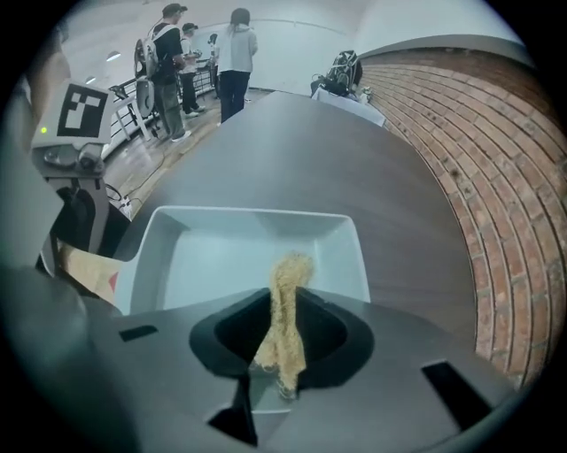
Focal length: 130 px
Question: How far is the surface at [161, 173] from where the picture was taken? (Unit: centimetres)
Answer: 109.9

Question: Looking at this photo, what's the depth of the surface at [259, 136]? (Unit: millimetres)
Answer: 244

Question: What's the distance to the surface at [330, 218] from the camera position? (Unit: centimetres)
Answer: 12.6

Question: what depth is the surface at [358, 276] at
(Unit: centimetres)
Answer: 10.4

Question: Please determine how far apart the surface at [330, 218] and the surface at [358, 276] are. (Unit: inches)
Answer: 2.4

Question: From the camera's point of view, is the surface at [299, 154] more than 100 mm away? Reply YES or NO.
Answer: YES

